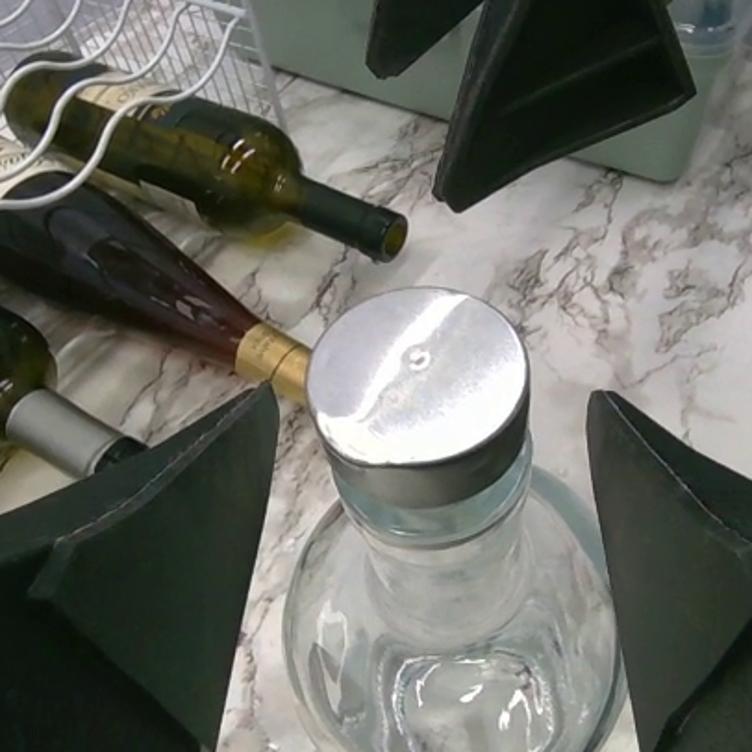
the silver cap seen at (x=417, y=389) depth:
10.2 cm
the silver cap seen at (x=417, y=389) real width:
3.1 cm
